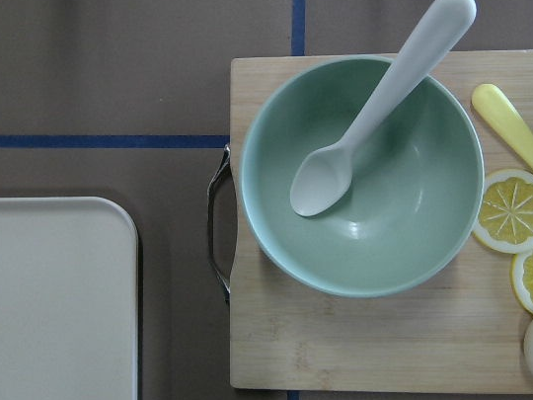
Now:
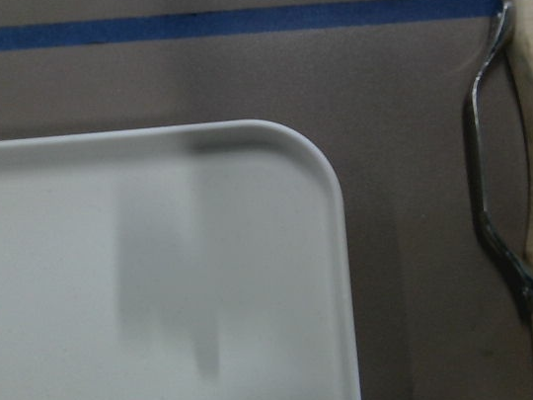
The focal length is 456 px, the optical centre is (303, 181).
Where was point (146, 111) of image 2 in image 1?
[51, 183]
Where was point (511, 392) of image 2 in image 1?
[220, 344]
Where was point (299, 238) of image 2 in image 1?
[121, 256]
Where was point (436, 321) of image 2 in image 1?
[186, 304]
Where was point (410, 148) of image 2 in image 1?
[182, 214]
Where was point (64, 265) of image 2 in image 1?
[4, 259]
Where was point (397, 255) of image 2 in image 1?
[170, 268]
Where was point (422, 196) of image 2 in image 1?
[186, 239]
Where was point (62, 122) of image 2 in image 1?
[9, 186]
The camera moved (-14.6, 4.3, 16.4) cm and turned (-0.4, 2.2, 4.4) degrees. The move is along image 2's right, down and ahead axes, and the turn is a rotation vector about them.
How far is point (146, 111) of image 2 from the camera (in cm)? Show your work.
Same point in image 1: (51, 183)
Lens distortion: small
With the camera's turn undone = (51, 183) rotated by (0.4, -2.2, -4.4) degrees = (28, 200)
Shift in x = 28 − 146 = -118 px
Pixels from centre = 28 − 303 = -275 px
Depth = (focal length × move right − pixels from centre × move ahead) ÷ shift = (456 × (-14.6) − (-275) × 16.4) ÷ (-118) = (-6657.6 − (-4510)) ÷ (-118) = -2147.6 ÷ (-118) = 18.2 cm
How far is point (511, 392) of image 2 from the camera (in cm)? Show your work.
Same point in image 1: (220, 344)
Lens distortion: small
With the camera's turn undone = (220, 344) rotated by (0.4, -2.2, -4.4) degrees = (215, 348)
Shift in x = 215 − 511 = -296 px
Pixels from centre = 215 − 303 = -88 px
Depth = (focal length × move right − pixels from centre × move ahead) ÷ shift = (456 × (-14.6) − (-88) × 16.4) ÷ (-296) = (-6657.6 − (-1443.2)) ÷ (-296) = -5214.4 ÷ (-296) = 17.6 cm
